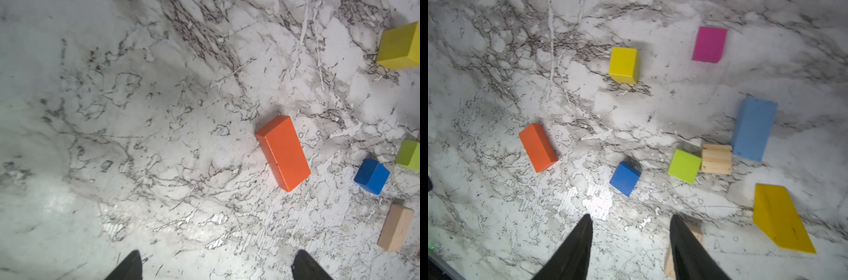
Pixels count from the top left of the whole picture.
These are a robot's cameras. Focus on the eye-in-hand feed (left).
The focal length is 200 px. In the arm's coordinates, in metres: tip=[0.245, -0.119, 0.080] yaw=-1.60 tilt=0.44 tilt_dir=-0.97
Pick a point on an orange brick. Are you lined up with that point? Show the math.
Orange brick: at (283, 152)
Where the gripper would land: (180, 195)
Gap right in the picture ≈ 0.088 m
Gap up in the picture ≈ 0.030 m
Picture right, in the arm's axes = (cos(yaw), sin(yaw)) = (cos(-1.60), sin(-1.60)) = (-0.029, -1.000)
Picture up, in the arm's axes = (-sin(yaw), cos(yaw)) = (1.000, -0.029)
Move = gap right · picture right + gap up · picture up = 0.088 · (-0.029, -1.000) + 0.030 · (1.000, -0.029) = (0.027, -0.089) m
New position = tip + move = (0.245, -0.119) + (0.027, -0.089) = (0.272, -0.208) m
Distance to move = √(0.027² + (-0.089)²) = 0.093 m
Lined up (within 0.02 m)? 0.093 ≥ 0.02, so no
